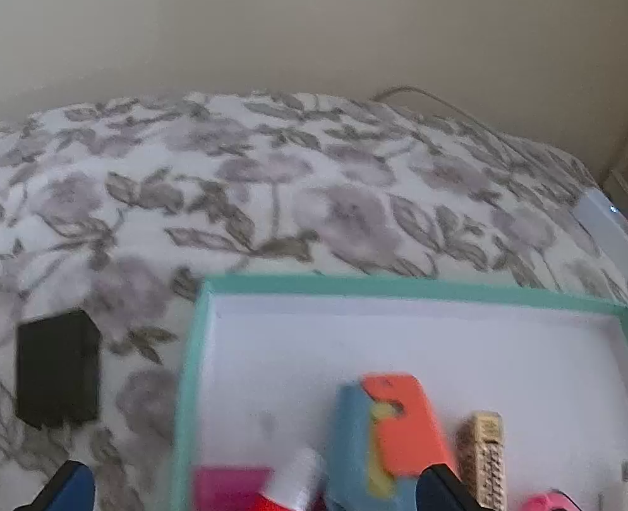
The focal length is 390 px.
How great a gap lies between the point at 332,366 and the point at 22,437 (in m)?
0.168

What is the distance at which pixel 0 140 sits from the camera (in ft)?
1.132

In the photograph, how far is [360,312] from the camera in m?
0.208

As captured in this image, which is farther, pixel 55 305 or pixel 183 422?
pixel 55 305

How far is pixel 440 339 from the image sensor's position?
20.7 centimetres

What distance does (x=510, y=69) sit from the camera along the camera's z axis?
0.403m

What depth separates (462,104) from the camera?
1.440 feet

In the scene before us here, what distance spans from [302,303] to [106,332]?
0.109 metres

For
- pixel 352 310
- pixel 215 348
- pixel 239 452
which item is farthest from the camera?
pixel 352 310

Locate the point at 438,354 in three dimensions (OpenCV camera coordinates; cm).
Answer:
(6.9, 5.0, 20.1)

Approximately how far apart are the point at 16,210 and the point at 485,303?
0.349 metres

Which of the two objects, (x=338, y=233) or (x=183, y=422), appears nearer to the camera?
(x=183, y=422)

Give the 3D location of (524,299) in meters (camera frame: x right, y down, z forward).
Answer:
(0.128, 0.019, 0.211)

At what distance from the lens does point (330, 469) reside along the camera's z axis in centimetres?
12.7

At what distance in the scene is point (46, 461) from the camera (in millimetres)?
136

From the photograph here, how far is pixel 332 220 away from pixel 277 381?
0.402 feet

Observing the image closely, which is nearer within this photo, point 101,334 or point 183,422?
point 183,422

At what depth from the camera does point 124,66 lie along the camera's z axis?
1.282 feet

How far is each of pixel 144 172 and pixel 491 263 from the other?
10.61 inches

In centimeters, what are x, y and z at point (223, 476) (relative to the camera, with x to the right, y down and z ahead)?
(-3.5, 8.9, 13.7)

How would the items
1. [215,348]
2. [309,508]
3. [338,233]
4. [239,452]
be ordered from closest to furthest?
[309,508] → [239,452] → [215,348] → [338,233]

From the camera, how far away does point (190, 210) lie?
25.9 centimetres

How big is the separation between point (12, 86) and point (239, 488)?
0.549 metres
